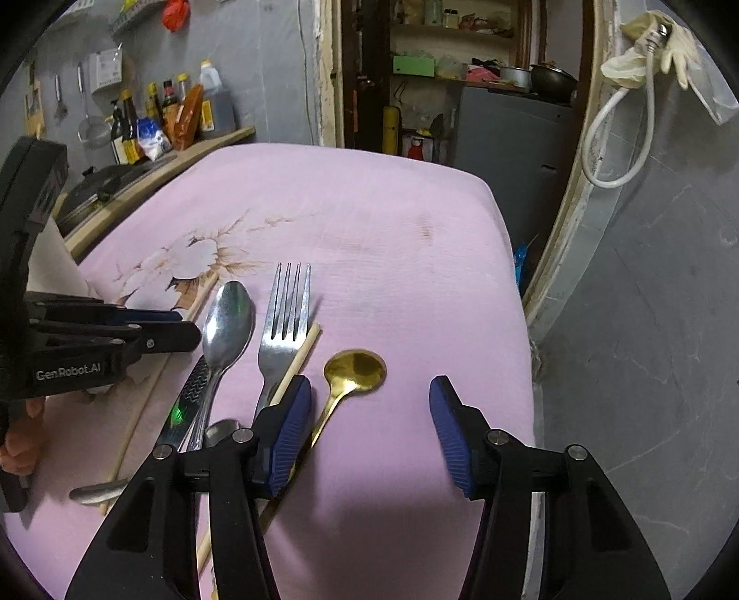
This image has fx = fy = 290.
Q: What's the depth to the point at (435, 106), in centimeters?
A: 148.0 centimeters
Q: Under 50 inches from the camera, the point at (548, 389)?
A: yes
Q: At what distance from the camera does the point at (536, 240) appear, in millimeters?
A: 950 millimeters
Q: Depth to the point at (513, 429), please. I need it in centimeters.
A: 11.3 centimeters
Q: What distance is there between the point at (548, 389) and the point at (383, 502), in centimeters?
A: 98.3 centimeters
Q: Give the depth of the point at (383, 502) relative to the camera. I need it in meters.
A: 0.094 meters
